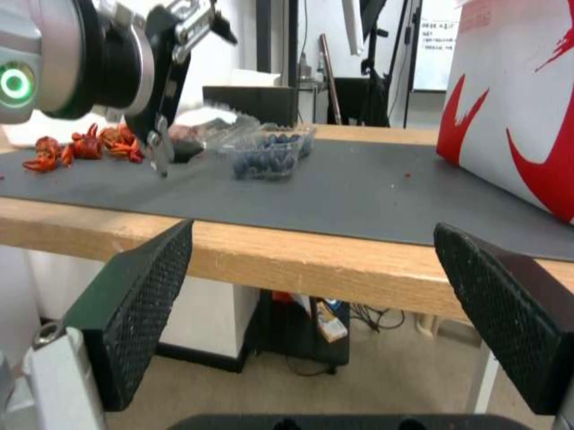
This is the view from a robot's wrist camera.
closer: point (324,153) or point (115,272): Point (115,272)
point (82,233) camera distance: 255 mm
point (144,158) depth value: 450 mm
